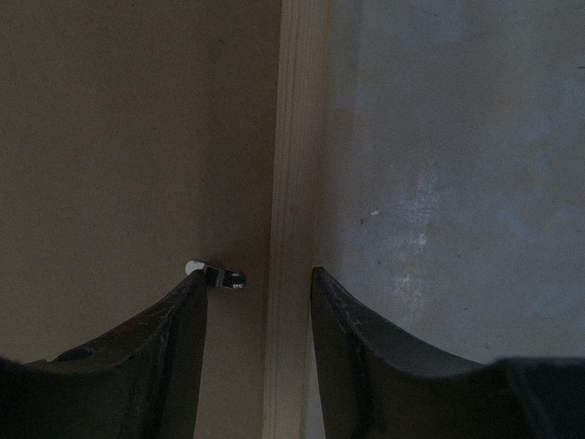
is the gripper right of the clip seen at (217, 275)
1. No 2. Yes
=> 2
